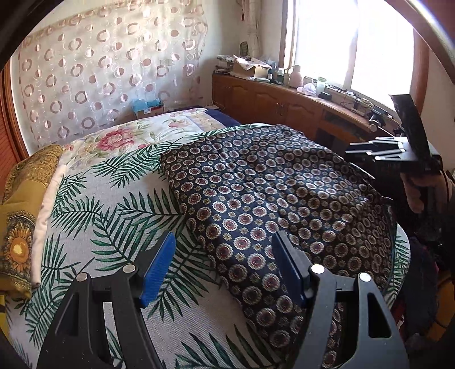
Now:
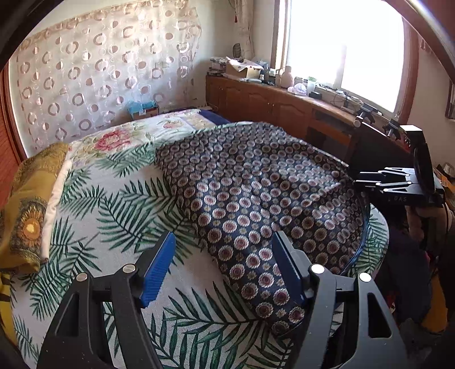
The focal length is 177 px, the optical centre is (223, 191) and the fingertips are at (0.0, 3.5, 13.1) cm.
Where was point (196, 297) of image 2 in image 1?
[215, 344]
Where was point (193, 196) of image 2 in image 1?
[209, 219]
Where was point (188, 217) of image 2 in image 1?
[202, 244]
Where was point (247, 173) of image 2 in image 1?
[270, 186]
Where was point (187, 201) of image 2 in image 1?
[201, 225]
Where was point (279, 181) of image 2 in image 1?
[308, 197]
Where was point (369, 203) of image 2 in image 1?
[396, 222]
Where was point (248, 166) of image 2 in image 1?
[270, 178]
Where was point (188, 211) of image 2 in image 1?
[202, 238]
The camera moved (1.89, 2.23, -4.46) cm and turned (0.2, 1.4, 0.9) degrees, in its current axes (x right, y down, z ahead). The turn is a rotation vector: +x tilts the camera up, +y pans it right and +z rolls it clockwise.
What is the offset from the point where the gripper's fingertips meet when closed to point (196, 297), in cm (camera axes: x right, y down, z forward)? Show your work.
Match in image 1: (215, 344)
Lens distortion: too large to triangulate
Depth: about 14.8 cm
Right of the camera: about -2.5 cm
Down from the camera: about 10.4 cm
Offset = (right, down, depth) - fingertips = (-2.5, 10.4, 14.8) - (0.0, 3.5, 13.1) = (-2.5, 6.9, 1.7) cm
Between the fingers? no
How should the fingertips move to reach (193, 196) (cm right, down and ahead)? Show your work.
Match in image 1: (209, 219)
Lens distortion: small
Without the rotation = (209, 219) rotated by (-0.2, -1.4, -0.9) degrees = (205, 220)
Disparity in y = 220 - 196 = 24 px
Pixels from centre = 220 - 191 = 29 px
Depth = (focal length * move down - pixels from centre * move ahead) / disparity = (177 * 2.23 - 29 * (-4.46)) / 24 = (394.71 - (-129.34)) / 24 = 524.05 / 24 = 21.8 cm
Right of the camera = (x - centre x) * depth / focal length = (193 - 223) * 21.8 / 177 = -3.7 cm
Down from the camera = (y - centre y) * depth / focal length = (196 - 191) * 21.8 / 177 = 0.6 cm
Offset = (right, down, depth) - fingertips = (-3.7, 0.6, 21.8) - (0.0, 3.5, 13.1) = (-3.7, -2.9, 8.7) cm
Between the fingers? no
